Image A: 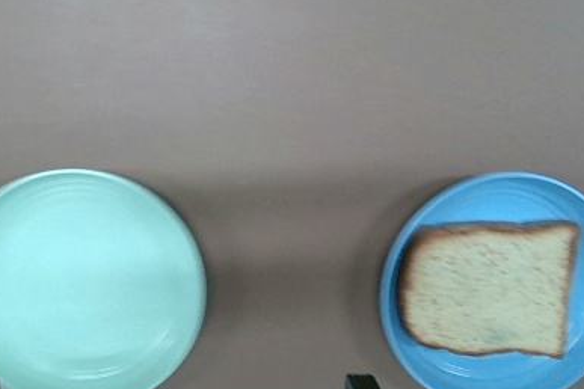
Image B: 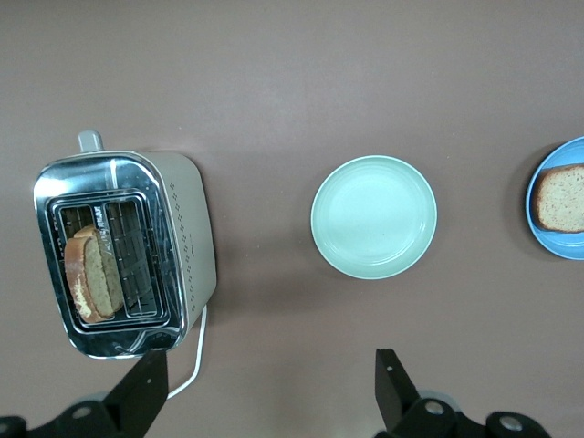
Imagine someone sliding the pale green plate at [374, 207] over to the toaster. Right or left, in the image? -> left
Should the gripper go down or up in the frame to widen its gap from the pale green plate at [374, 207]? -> down
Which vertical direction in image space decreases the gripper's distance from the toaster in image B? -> up
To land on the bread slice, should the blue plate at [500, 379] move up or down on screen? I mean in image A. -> up
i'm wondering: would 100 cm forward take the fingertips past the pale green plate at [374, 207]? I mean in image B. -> yes
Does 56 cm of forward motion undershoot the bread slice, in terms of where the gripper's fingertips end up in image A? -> no
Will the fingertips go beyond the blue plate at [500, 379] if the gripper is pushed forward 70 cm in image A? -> yes
